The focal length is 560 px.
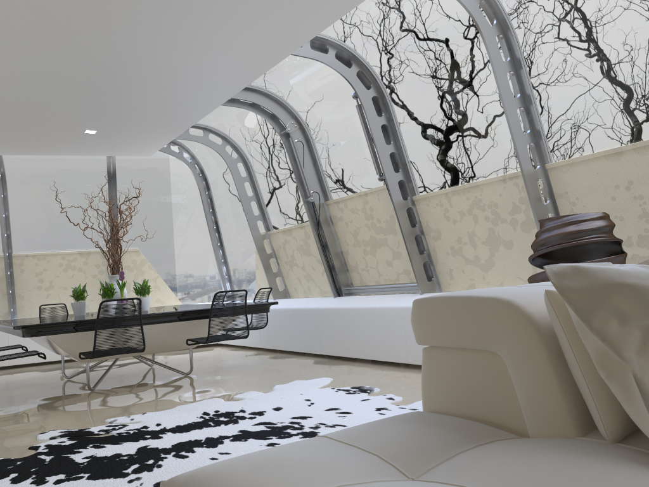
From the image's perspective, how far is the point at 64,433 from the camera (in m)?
3.92

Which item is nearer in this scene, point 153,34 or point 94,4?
point 94,4

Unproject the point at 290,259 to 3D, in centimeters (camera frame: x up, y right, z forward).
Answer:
(-23, -49, 807)

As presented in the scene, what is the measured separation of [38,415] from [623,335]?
474cm

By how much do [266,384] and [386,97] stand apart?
3086 mm

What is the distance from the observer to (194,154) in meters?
9.04

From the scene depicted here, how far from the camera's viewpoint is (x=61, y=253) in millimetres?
8867

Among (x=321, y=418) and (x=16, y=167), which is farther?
(x=16, y=167)

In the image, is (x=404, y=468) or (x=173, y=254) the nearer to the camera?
(x=404, y=468)

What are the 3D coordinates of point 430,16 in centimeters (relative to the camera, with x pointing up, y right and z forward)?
(193, 91, 479)

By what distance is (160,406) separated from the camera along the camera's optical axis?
4.66 m

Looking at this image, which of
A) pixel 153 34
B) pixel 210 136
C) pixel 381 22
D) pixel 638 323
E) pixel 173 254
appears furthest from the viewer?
pixel 173 254

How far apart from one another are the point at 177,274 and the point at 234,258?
1.03 metres

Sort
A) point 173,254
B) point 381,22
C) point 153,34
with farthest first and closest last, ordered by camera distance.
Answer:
point 173,254, point 381,22, point 153,34

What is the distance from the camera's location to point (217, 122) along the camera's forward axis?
25.3 ft

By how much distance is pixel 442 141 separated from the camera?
211 inches

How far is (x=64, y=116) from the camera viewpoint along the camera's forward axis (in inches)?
237

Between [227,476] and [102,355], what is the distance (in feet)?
12.3

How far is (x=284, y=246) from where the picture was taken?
8082 millimetres

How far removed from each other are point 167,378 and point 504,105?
4.43 metres

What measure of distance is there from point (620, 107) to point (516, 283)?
69.7 inches

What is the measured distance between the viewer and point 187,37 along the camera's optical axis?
4376 mm

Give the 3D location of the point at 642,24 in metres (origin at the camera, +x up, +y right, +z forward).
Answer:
(1.46, 2.13, 3.76)
